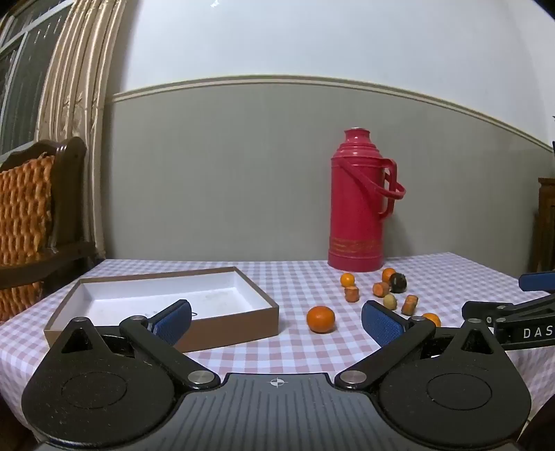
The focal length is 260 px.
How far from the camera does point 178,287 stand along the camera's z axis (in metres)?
0.478

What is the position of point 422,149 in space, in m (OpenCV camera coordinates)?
(0.487, -0.303, 0.735)

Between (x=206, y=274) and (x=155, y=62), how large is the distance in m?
0.755

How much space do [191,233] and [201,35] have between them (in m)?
0.690

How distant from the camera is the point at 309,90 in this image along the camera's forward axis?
0.694m

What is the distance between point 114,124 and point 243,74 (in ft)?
1.499

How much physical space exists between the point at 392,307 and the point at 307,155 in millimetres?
500

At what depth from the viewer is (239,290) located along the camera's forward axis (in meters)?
0.500

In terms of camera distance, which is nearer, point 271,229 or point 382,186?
point 382,186

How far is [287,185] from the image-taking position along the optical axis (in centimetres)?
74.3

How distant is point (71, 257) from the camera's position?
540 mm

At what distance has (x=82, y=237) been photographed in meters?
0.658

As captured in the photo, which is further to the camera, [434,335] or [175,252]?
[175,252]

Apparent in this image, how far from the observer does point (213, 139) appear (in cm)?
71.0

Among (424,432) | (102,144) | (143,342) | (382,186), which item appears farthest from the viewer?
(102,144)

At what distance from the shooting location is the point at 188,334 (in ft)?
0.961

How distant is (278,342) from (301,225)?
0.473 m

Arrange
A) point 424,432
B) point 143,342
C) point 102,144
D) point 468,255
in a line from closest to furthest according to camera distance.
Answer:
point 424,432
point 143,342
point 102,144
point 468,255

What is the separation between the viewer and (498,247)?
81.1cm

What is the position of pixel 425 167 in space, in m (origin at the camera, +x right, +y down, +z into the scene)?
(0.497, -0.241, 0.746)

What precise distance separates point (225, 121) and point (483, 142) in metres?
0.976

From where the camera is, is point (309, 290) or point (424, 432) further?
point (309, 290)

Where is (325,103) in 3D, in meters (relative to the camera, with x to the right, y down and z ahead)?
(0.148, -0.413, 0.704)
